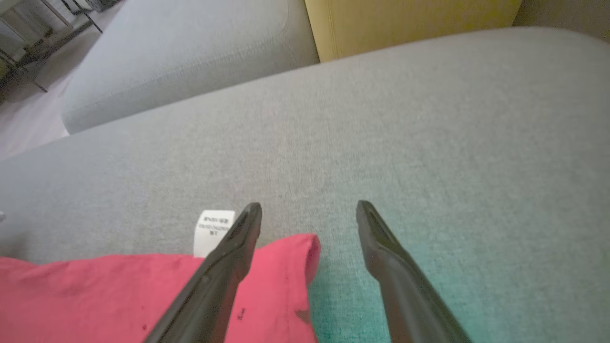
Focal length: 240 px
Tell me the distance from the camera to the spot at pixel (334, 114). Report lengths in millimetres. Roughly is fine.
approx. 204 mm
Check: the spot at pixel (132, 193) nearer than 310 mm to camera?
yes
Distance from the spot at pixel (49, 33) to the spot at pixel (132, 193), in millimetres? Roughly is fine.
approx. 3516 mm
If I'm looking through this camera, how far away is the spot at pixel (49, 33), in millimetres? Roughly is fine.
approx. 2175 mm
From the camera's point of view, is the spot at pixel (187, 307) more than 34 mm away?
yes
